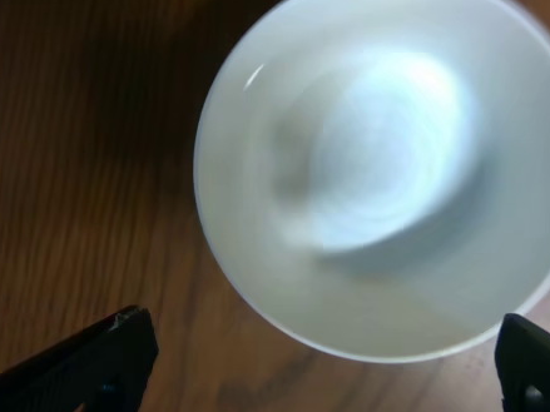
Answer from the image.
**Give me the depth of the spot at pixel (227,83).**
14.0 cm or so.

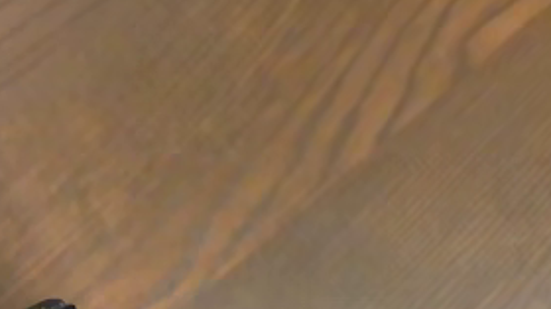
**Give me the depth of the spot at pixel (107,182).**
44.4 cm or so.

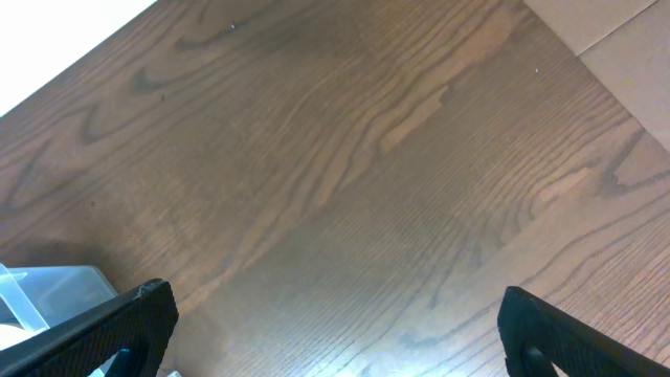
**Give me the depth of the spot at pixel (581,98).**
42.5 cm or so.

